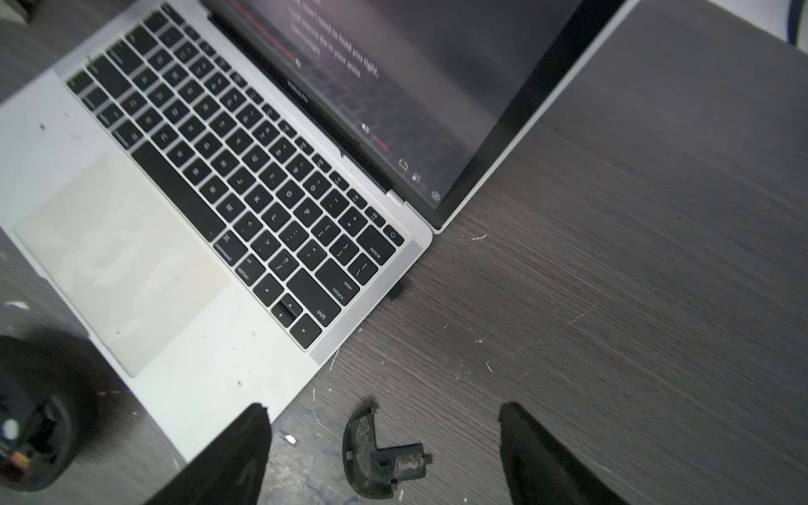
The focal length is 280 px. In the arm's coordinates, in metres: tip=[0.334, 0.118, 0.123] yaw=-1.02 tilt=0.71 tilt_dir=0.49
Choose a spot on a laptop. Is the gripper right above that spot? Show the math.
Laptop: at (245, 155)
Spot straight below the gripper: (381, 371)
Gap right in the image ≈ -0.108 m
Gap up in the image ≈ 0.146 m
Image right, in the arm's axes = (cos(yaw), sin(yaw)) = (cos(-1.02), sin(-1.02)) = (0.523, -0.852)
Image up, in the arm's axes = (-sin(yaw), cos(yaw)) = (0.852, 0.523)
Move = gap right × image right + gap up × image up = -0.108 × (0.523, -0.852) + 0.146 × (0.852, 0.523) = (0.068, 0.168) m
New position = tip + move = (0.334, 0.118) + (0.068, 0.168) = (0.402, 0.286) m
Length of the move = √(0.068² + 0.168²) = 0.181 m
Lined up (within 0.02 m)? 0.181 ≥ 0.02, so no
